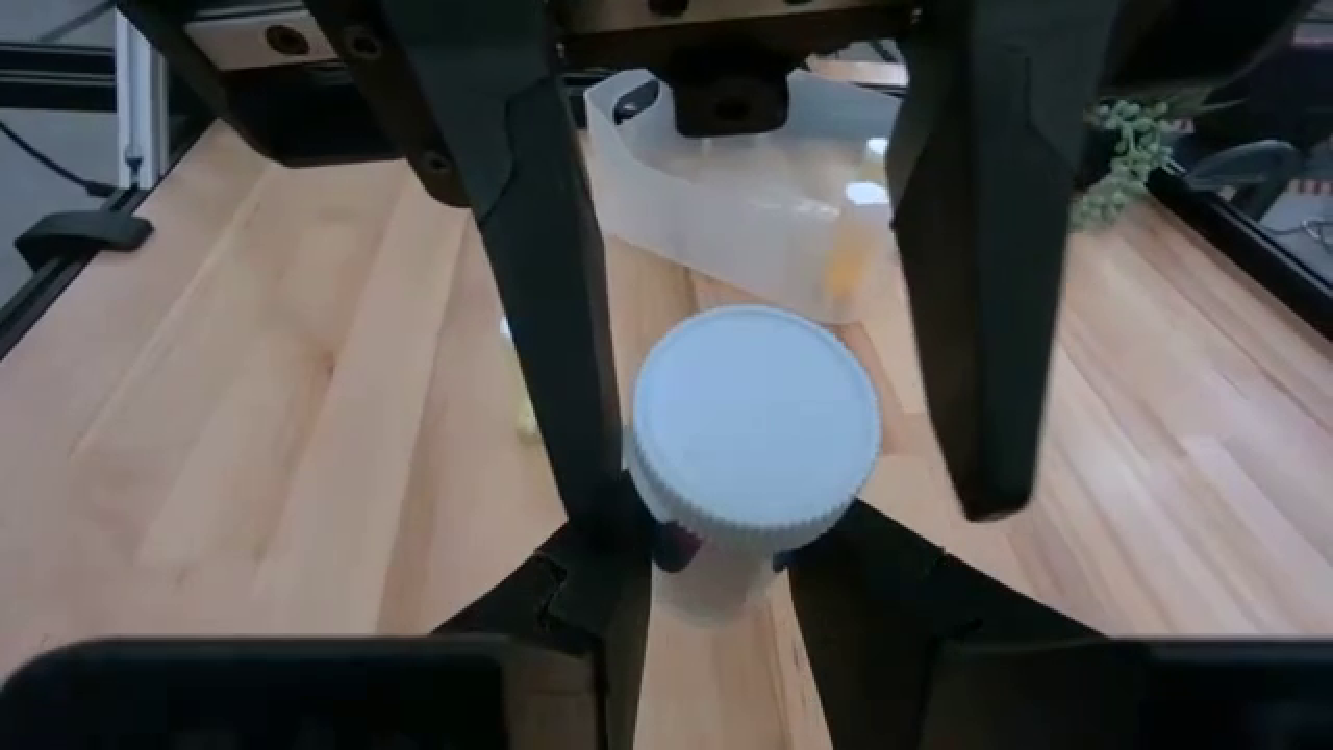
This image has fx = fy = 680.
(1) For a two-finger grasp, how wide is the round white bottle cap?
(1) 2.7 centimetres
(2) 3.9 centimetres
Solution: (1) 2.7 centimetres
